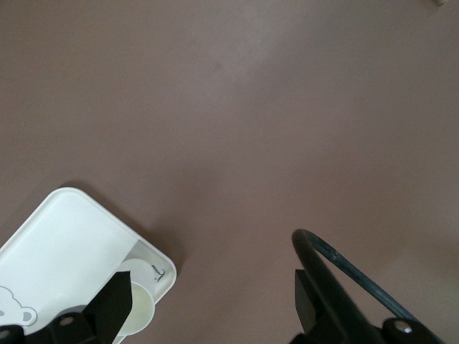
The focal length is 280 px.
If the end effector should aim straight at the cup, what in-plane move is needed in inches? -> 4.1 to the left / 5.8 down
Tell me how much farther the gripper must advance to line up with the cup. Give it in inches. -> 6.9
